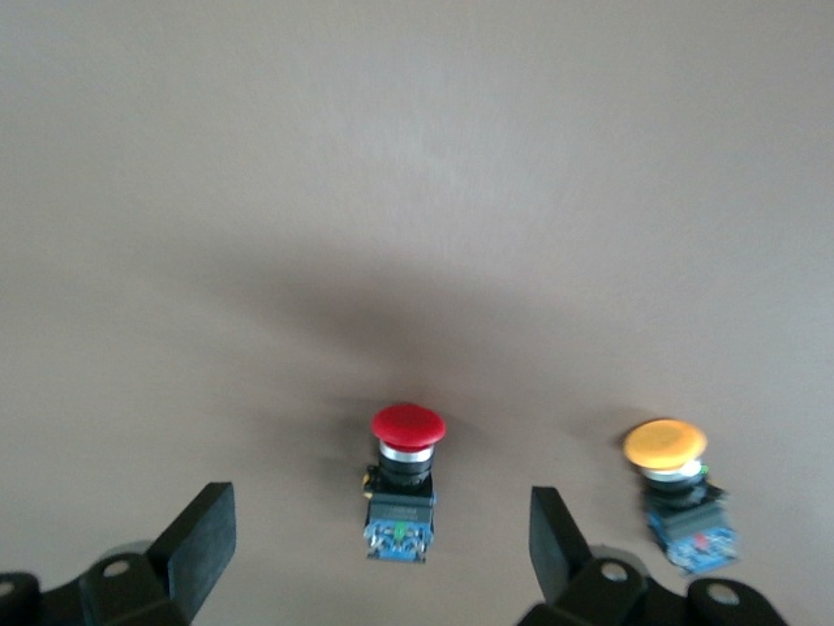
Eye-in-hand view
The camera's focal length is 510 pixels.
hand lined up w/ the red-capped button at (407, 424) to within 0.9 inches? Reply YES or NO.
YES.
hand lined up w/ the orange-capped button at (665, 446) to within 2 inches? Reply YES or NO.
NO.
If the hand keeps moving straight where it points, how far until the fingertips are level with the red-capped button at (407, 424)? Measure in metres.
About 0.100 metres.
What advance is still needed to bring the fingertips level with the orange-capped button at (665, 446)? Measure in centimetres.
About 9.8 centimetres.
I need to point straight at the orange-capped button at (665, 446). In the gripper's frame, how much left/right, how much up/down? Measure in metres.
Right: 0.141 metres, then down: 0.021 metres.
